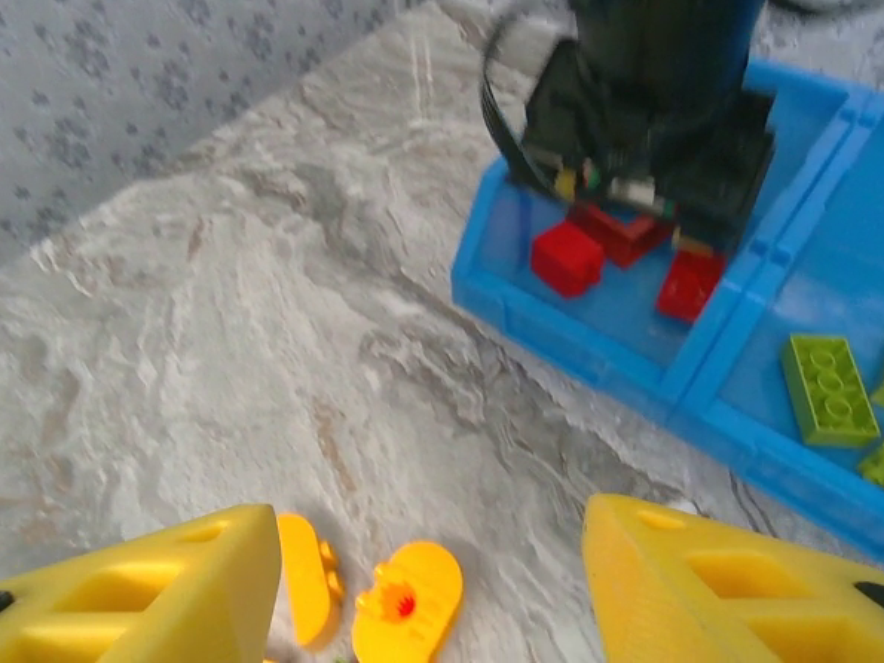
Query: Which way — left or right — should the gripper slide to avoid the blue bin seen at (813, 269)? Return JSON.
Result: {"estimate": "left"}
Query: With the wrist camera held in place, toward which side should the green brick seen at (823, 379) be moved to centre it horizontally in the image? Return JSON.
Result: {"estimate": "left"}
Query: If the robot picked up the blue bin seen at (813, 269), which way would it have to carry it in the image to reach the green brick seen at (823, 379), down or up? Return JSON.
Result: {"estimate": "down"}
